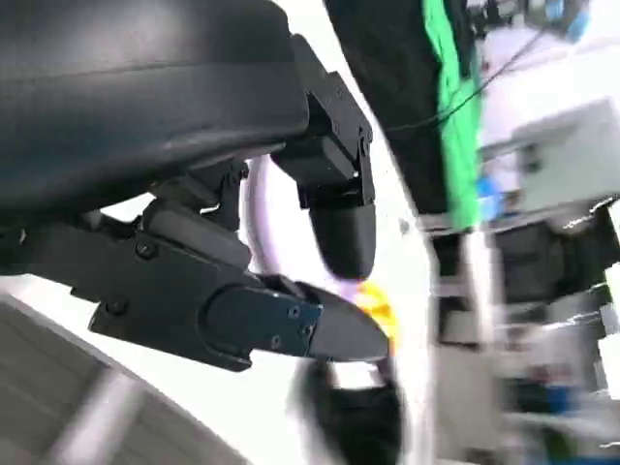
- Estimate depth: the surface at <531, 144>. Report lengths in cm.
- Its depth is about 139.6 cm.
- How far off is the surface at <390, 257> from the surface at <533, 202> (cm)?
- Estimated: 93.7 cm.
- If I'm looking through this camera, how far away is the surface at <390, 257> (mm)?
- I'd estimate 614 mm.
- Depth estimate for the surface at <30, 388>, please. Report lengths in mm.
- Roughly 744 mm from the viewpoint.
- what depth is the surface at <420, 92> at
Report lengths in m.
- Close to 0.842 m.
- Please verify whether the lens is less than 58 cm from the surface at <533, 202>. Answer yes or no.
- no
